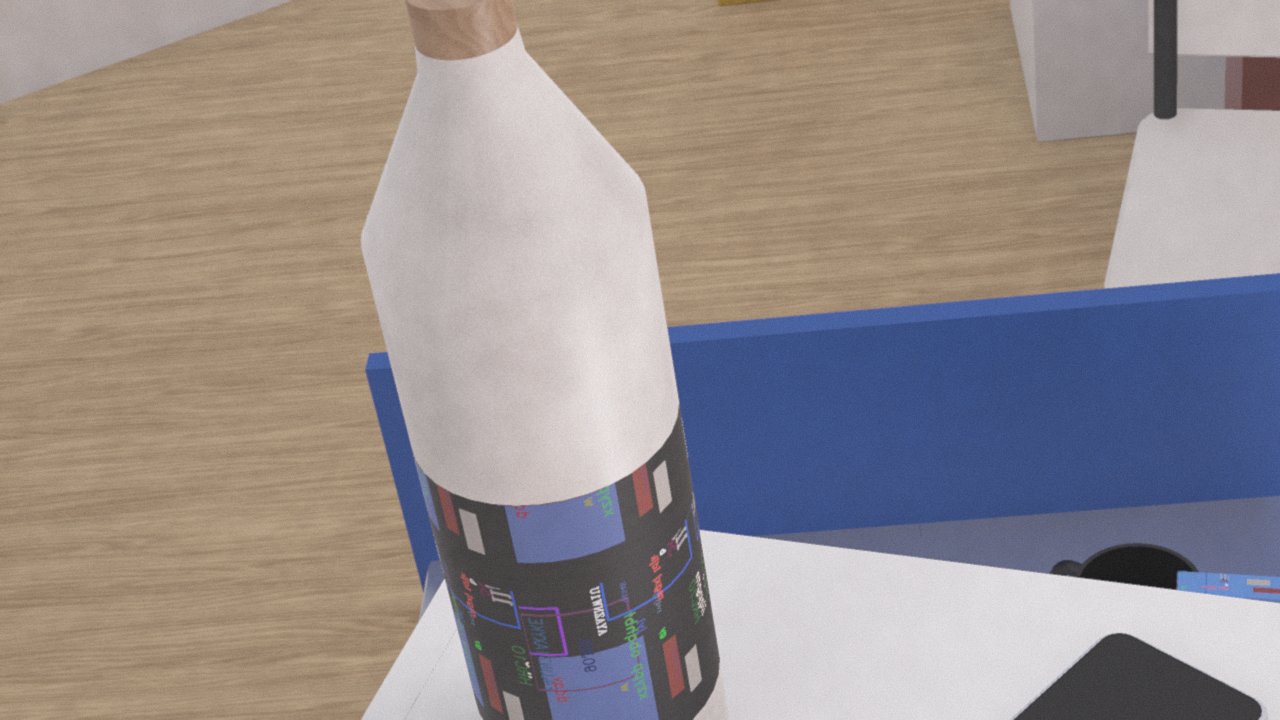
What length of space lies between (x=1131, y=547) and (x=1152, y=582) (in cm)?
3.2

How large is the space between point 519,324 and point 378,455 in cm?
250.7

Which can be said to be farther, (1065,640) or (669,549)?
(1065,640)

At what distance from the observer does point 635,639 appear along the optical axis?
72.1 cm

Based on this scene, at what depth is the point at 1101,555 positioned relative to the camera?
1396 millimetres

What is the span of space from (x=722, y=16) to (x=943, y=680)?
3.325 metres

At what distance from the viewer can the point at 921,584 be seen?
85.5cm

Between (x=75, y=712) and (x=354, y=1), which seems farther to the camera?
(x=354, y=1)

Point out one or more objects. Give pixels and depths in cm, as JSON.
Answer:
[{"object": "bottle", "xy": [539, 388], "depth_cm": 65.5}]

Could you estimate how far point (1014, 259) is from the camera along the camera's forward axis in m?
3.296

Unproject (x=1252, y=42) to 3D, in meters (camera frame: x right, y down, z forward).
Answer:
(0.724, -0.375, 2.605)

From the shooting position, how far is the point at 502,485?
67.8cm

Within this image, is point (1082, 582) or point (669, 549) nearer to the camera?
point (669, 549)

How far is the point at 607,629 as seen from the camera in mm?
714

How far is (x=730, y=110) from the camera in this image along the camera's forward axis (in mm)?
3769

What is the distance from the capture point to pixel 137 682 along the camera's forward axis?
9.206 feet

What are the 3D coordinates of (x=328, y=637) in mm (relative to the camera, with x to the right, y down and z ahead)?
(-399, 356, 2825)

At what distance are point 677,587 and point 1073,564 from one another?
737mm
